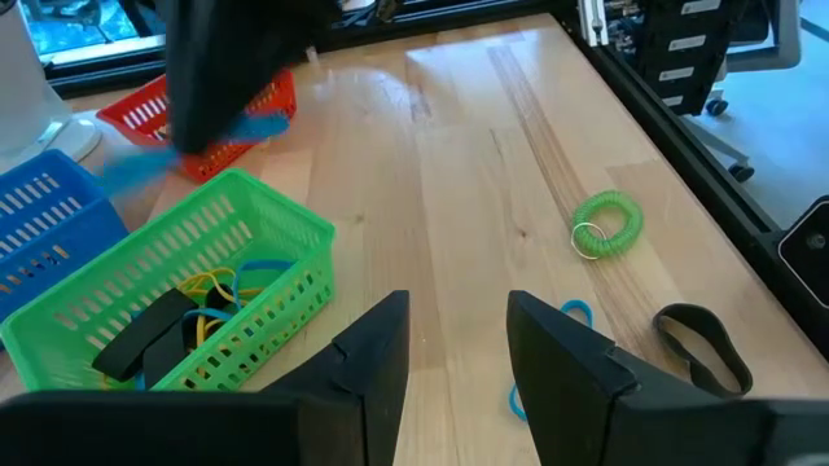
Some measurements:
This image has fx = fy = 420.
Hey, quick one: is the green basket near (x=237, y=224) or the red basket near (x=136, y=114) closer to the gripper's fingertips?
The green basket.

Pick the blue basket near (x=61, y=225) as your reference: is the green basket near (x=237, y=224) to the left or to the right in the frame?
Right.

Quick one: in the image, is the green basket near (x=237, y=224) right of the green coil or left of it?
Left.

